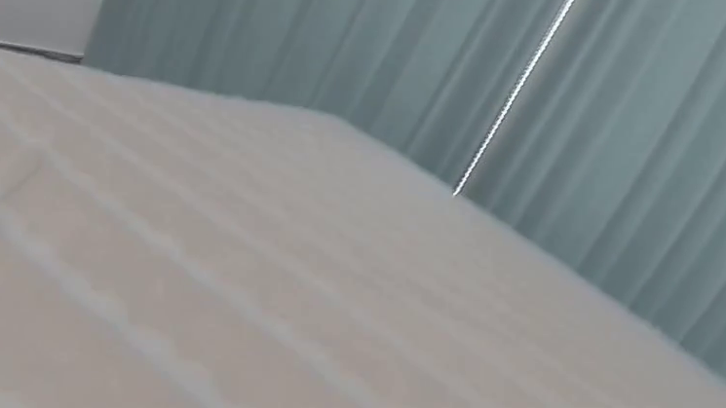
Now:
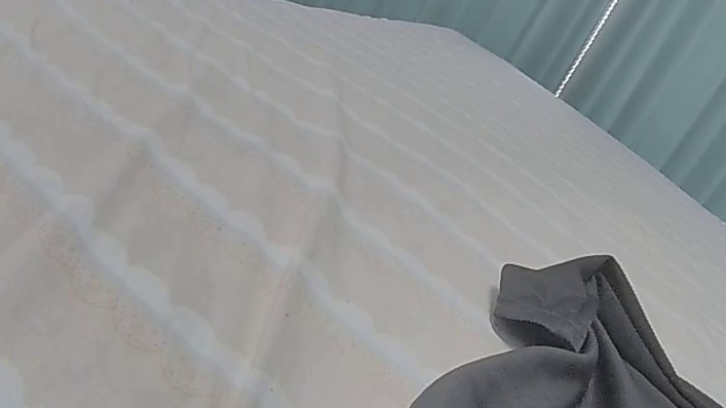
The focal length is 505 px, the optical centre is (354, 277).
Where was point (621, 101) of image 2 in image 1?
[531, 192]
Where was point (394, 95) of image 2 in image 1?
[148, 189]
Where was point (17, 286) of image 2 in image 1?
out of view
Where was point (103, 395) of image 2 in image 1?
out of view
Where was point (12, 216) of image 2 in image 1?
out of view
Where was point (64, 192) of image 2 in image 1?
out of view
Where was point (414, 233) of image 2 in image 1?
out of view
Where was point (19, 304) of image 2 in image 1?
out of view
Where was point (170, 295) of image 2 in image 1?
out of view
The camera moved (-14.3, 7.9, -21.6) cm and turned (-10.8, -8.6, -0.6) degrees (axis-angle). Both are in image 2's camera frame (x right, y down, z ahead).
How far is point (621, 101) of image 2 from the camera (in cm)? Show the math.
In image 1: (531, 192)
Lens distortion: too large to triangulate
Depth ~ 142.3 cm
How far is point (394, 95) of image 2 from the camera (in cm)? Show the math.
In image 1: (148, 189)
Lens distortion: too large to triangulate
Depth ~ 56.8 cm
